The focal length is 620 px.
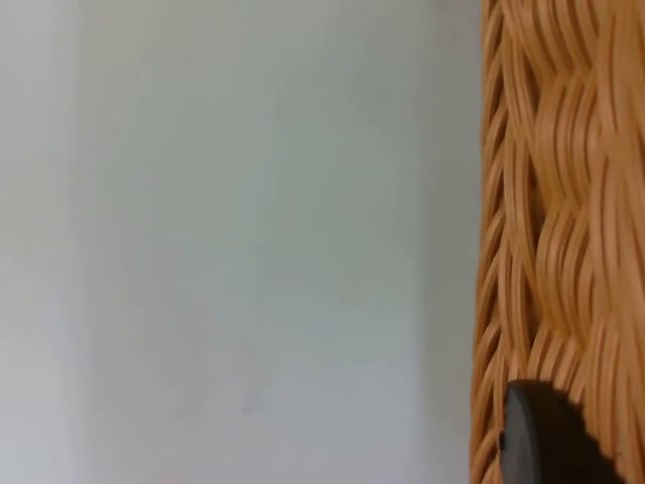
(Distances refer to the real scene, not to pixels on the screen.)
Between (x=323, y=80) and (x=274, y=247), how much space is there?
7.5 centimetres

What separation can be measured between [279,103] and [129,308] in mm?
103

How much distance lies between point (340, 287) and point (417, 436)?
0.080 metres

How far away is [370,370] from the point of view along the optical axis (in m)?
0.281

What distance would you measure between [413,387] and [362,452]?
0.123 ft

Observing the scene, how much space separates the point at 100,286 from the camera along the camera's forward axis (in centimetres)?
23.7

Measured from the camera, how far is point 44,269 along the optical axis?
0.754ft

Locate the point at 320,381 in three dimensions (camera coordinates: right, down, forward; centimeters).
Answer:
(-0.2, 5.6, 27.1)

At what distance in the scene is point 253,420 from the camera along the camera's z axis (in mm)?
260

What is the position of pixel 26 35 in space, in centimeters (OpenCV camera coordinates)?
(-10.9, -7.9, 22.7)

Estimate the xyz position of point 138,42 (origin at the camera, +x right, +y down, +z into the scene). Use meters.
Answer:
(-0.073, -0.082, 0.242)

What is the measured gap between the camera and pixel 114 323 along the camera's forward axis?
239 mm

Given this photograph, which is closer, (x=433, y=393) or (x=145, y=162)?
(x=145, y=162)

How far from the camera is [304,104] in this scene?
0.264m

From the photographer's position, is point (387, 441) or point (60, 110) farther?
point (387, 441)

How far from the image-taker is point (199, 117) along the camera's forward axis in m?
0.250

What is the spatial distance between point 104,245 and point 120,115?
0.050 m

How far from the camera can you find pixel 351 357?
0.276 meters

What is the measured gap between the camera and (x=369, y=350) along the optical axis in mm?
280

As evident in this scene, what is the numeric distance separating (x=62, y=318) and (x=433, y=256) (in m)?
0.162
